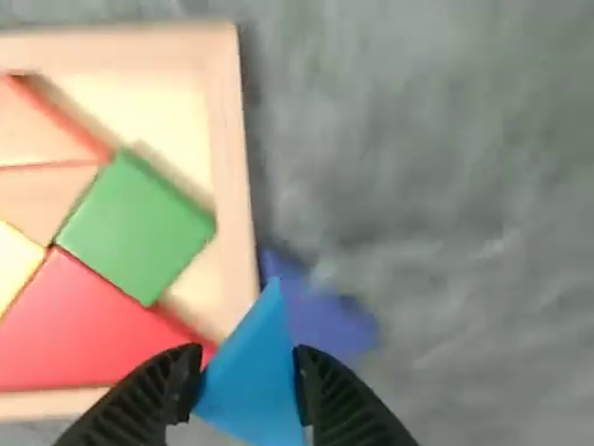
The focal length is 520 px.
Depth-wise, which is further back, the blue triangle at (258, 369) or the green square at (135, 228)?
The green square is the more distant one.
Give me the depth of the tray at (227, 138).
Estimated at 0.160 meters.
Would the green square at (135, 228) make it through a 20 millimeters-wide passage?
No
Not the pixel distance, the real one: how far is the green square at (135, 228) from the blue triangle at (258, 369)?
~0.072 meters
